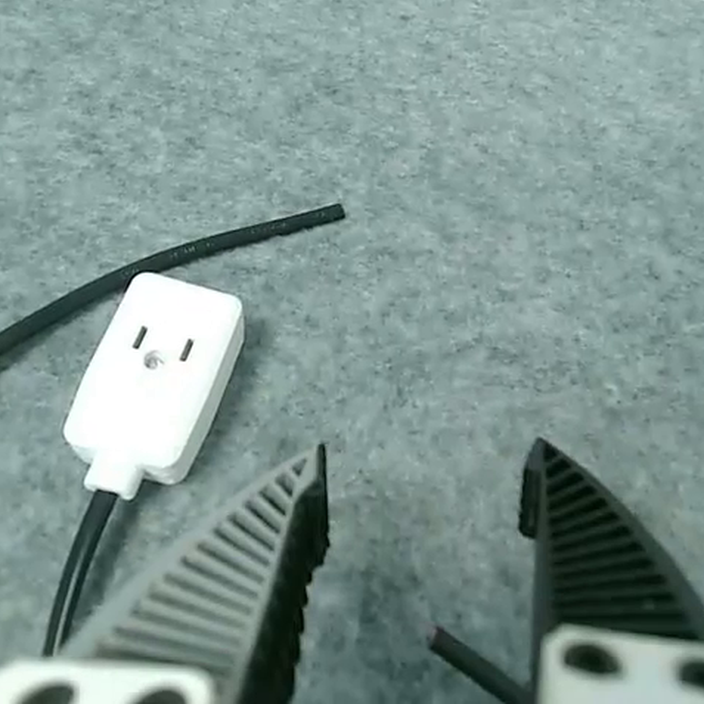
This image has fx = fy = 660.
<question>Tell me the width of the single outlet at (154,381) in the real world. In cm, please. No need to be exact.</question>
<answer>Something like 3 centimetres.</answer>
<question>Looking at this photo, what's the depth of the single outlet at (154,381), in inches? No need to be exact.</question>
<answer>It's roughly 6 inches from the lens.</answer>
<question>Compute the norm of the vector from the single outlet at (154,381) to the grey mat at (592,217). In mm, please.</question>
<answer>Around 162 millimetres.</answer>
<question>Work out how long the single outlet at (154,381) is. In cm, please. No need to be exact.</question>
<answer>Looks like 5 centimetres.</answer>
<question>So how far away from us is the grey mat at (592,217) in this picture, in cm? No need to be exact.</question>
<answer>Somewhere near 24 centimetres.</answer>
